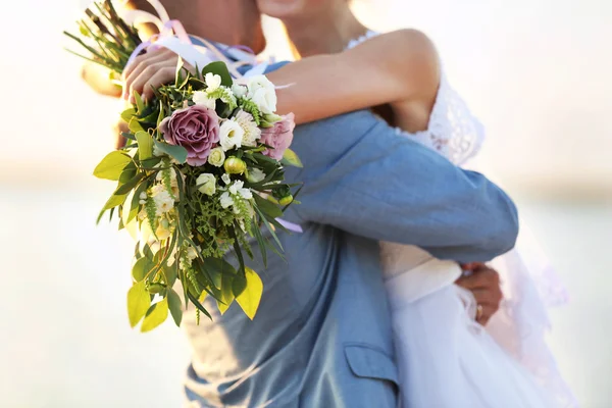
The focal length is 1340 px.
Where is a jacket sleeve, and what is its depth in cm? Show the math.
Position in the image: (399, 191)
Edges: (293, 148), (515, 238)
Span in pixels = sqrt((515 - 293)^2 + (238 - 148)^2) = 240 px
Actual span: about 33.3 cm
Distance from the camera = focal length * actual span / span in pixels = 1340 * 33.3 / 240 = 185.9 cm
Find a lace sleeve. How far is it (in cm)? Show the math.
Position in the image: (451, 128)
Edges: (442, 74), (462, 163)
Span in pixels = sqrt((462 - 442)^2 + (163 - 74)^2) = 91 px
Actual span: about 13.6 cm
Distance from the camera = focal length * actual span / span in pixels = 1340 * 13.6 / 91 = 200.3 cm
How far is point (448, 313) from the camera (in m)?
1.927
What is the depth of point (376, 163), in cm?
185.9
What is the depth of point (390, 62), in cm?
191.7
